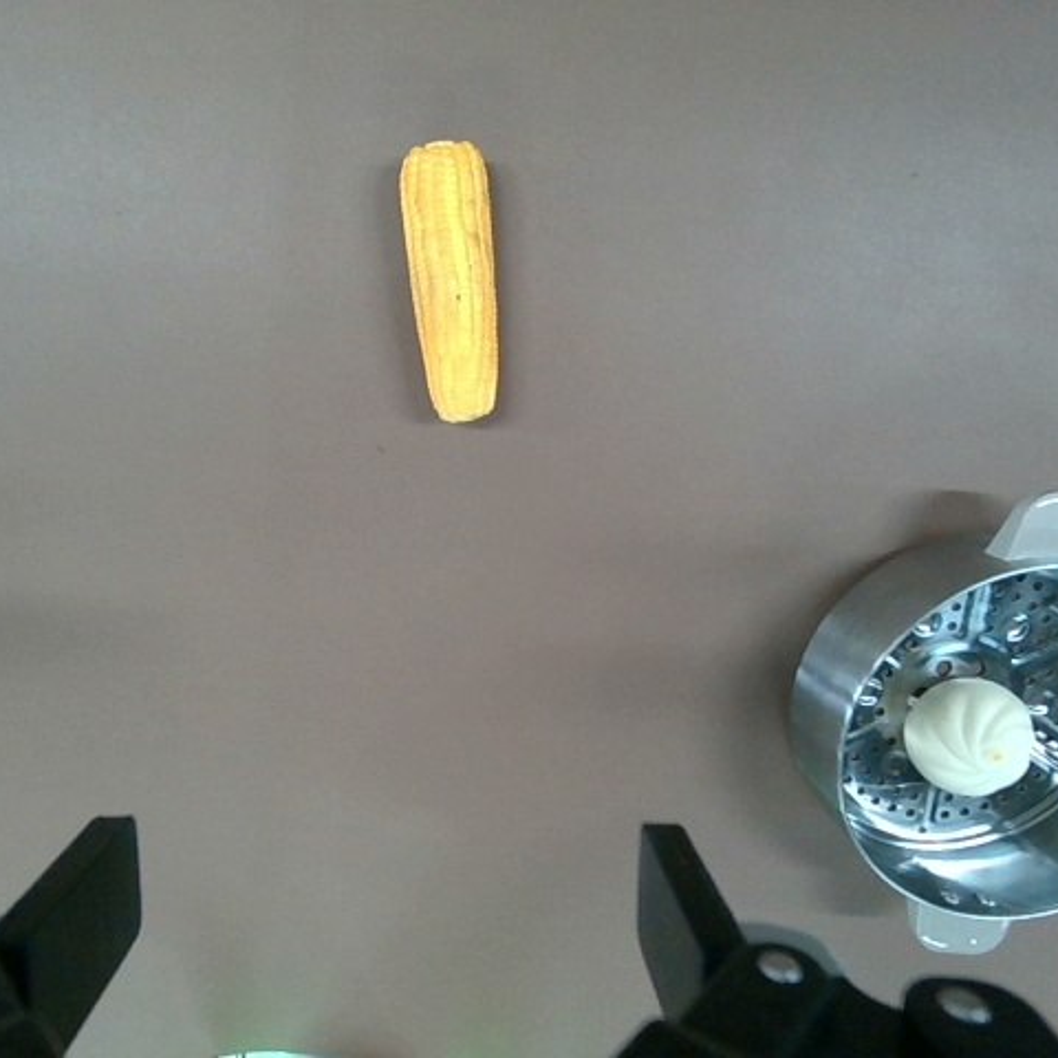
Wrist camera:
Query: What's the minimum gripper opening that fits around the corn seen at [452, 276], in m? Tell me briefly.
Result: The corn seen at [452, 276] measures 0.049m across.
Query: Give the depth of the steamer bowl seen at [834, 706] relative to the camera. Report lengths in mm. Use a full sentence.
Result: Along the camera's viewing axis, the steamer bowl seen at [834, 706] is 527mm out.
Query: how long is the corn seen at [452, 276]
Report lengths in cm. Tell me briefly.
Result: Along its longest axis, the corn seen at [452, 276] measures 15.6cm.
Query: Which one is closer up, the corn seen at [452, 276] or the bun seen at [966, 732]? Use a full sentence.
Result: Of the corn seen at [452, 276] and the bun seen at [966, 732], the one in front from the camera's view is the corn.
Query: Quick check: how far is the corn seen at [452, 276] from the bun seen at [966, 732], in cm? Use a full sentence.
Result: The distance from the corn seen at [452, 276] to the bun seen at [966, 732] is 43.8cm.
